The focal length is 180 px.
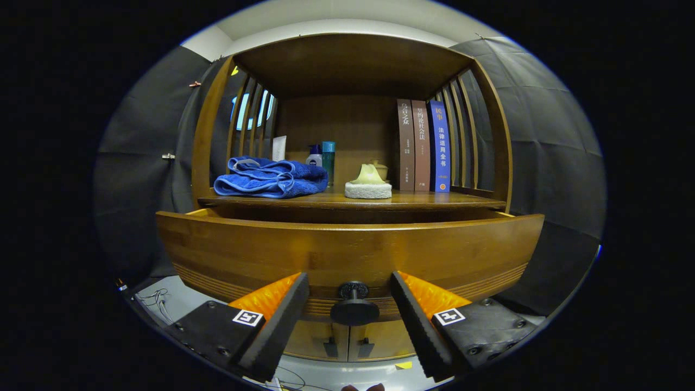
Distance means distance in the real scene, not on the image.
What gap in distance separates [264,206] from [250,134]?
30.9 centimetres

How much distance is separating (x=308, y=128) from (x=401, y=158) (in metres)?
0.336

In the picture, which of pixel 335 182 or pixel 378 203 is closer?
pixel 378 203

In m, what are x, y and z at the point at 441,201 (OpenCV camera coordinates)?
(0.129, -0.002, 0.233)

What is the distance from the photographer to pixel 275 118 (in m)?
0.497

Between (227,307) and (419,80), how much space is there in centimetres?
61.8

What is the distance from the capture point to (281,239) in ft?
0.431

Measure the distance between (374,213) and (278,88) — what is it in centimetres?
54.0

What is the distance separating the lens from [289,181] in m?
0.251

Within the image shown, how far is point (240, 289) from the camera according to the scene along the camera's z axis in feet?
0.442

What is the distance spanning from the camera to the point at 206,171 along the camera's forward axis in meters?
0.235

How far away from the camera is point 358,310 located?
0.103 m

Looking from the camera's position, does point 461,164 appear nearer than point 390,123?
Yes

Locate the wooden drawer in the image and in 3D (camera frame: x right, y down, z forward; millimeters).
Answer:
(347, 247), at (-3, 39, 133)

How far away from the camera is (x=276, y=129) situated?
0.524 meters

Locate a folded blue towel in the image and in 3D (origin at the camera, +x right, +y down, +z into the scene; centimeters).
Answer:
(271,177), at (-12.6, -4.5, 25.9)

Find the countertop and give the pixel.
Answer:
[423,200]

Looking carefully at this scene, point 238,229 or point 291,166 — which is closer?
point 238,229

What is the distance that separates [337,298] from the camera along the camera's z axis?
0.449 feet

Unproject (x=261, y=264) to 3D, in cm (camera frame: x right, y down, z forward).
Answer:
(-7.8, 6.2, 13.3)

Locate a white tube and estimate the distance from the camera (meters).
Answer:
[279,147], 0.465 meters

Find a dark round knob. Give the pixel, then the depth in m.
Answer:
[354, 305], 0.103 m
